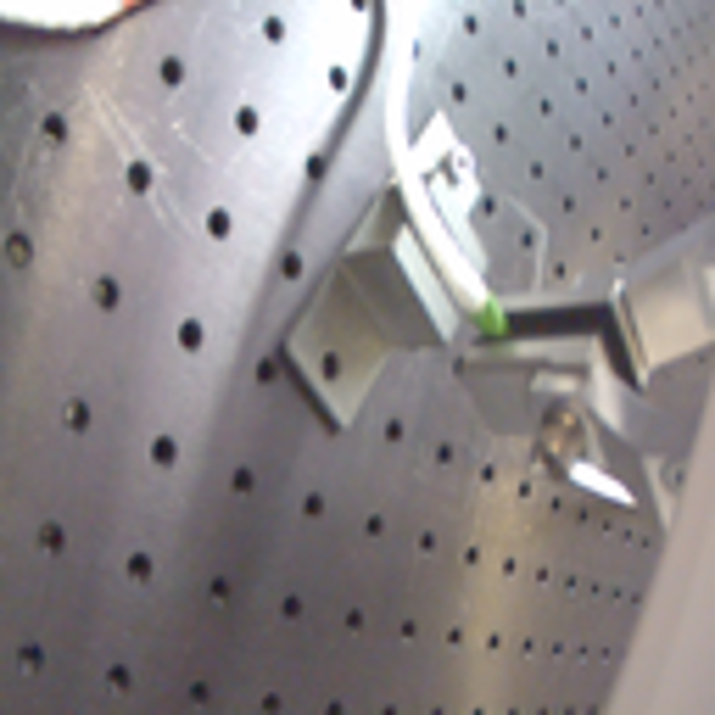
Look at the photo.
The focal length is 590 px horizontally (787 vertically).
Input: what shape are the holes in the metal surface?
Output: round
Input: From the camera's viewpoint, is the fixture at (377, 310) closer in than point (516, 622)?
Output: Yes
Input: Say how much deeper point (578, 53) sits than point (404, 661). Roughly is fine.
Output: 6 cm.
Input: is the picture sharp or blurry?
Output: rather blurry and low-res
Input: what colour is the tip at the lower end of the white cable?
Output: bright green
Input: Depth of point (30, 170) from the viewer? Roughly is fine.
Output: It's 13 cm away.
Input: Not the pixel distance, the real one: how far is point (578, 53) from the fixture at (377, 310)? Roughly is fine.
Output: Roughly 16 cm in a straight line.
